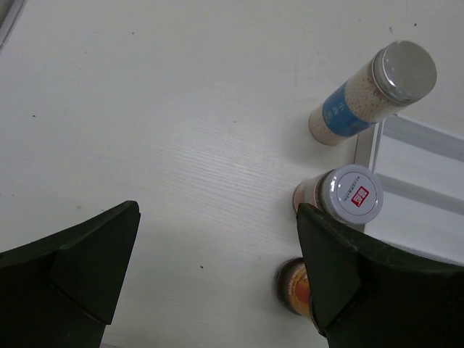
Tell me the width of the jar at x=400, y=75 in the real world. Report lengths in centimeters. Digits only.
5.3
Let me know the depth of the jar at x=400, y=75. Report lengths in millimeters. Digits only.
250
